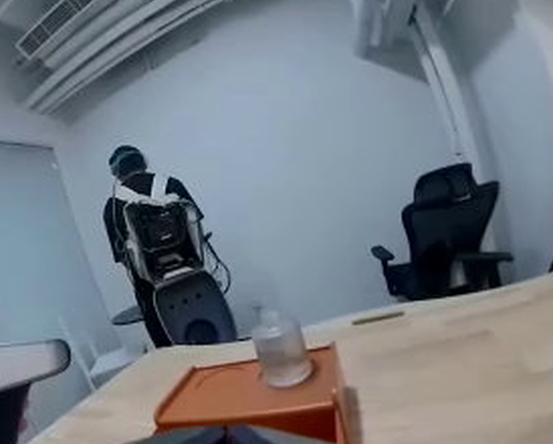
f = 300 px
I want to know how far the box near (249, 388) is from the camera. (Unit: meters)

I'd estimate 0.374 m.

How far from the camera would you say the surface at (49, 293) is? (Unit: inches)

The camera is 76.8 in from the surface at (49, 293).

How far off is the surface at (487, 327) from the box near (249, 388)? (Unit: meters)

Straight line: 0.429 m.

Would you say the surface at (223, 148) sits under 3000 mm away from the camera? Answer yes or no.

yes

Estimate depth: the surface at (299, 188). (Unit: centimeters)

Depth: 224.3 cm.

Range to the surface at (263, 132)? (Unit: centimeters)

It's about 228.3 cm away.

